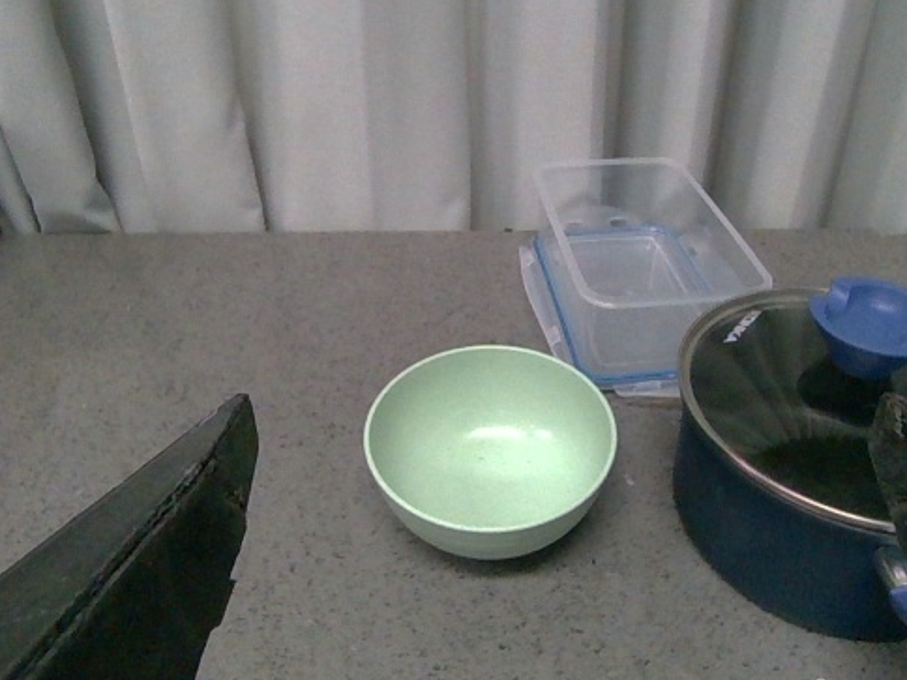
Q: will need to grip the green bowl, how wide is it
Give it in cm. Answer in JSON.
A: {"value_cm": 13.1}
